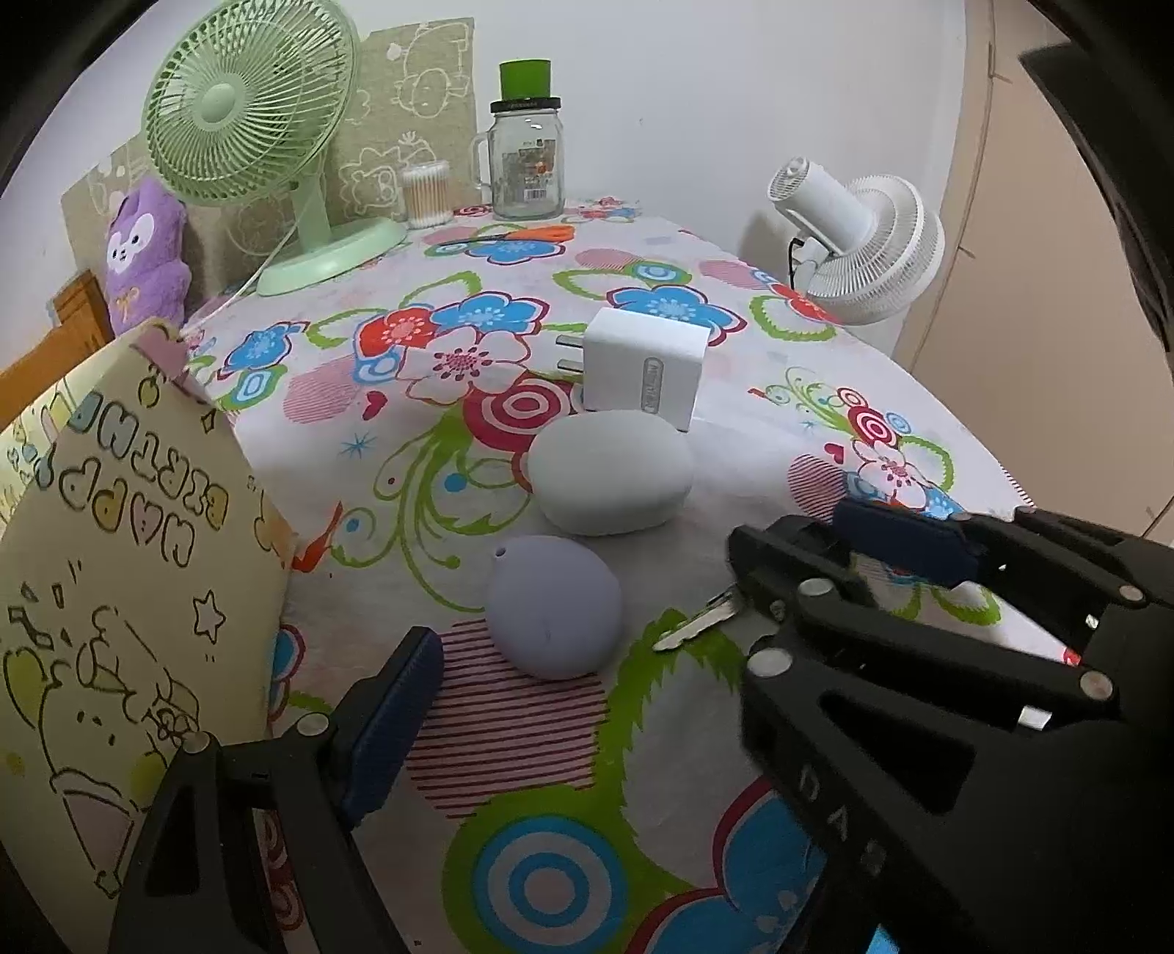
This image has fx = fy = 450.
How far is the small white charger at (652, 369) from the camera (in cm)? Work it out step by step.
True size ≈ 4.5 cm
Edge pixels: (583, 354), (699, 380)
Apparent size = √((699 - 583)² + (380 - 354)²) = 119 px
Depth = focal length × true size / apparent size = 450 × 4.5 / 119 = 17.0 cm
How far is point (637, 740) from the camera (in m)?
0.105
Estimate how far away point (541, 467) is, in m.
0.141
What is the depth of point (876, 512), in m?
0.122
